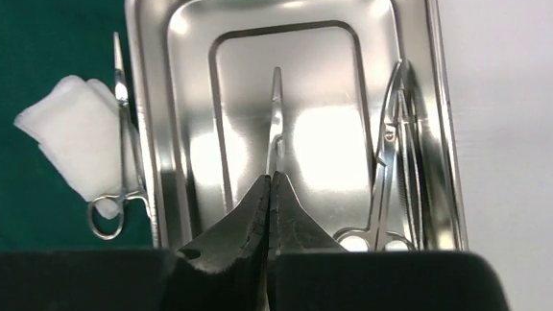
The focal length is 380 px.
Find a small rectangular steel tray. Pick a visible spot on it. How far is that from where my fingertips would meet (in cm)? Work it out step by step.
Where the fingertips would meet: at (272, 183), depth: about 14.9 cm
Small rectangular steel tray: at (327, 9), depth: about 23.4 cm
Forward = object depth - fingertip depth = 23.4 - 14.9 = 8.5 cm
Right of the fingertips: about 3.1 cm
Down from the fingertips: about -9.7 cm
Total distance = sqrt(forward^2 + right^2 + down^2) = sqrt(8.5^2 + 3.1^2 + (-9.7)^2) = 13.3 cm
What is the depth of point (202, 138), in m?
0.236
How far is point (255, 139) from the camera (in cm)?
23.5
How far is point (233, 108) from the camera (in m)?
0.235
